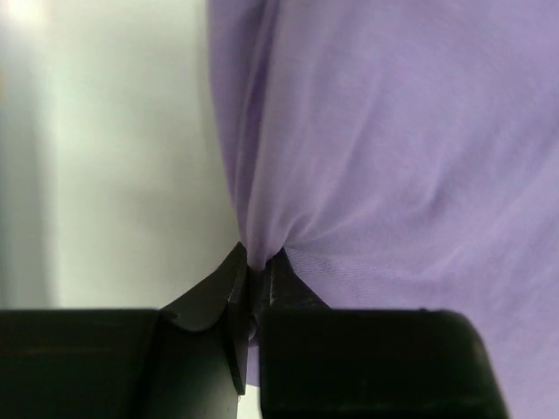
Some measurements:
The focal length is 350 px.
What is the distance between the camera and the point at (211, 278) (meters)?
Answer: About 0.101 m
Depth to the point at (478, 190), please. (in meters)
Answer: About 0.138 m
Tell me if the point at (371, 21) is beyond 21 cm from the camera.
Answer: No
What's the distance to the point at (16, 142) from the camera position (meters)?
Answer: About 0.133 m
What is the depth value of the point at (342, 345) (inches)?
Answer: About 1.2 in
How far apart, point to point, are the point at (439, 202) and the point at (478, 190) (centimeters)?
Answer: About 1.6 cm
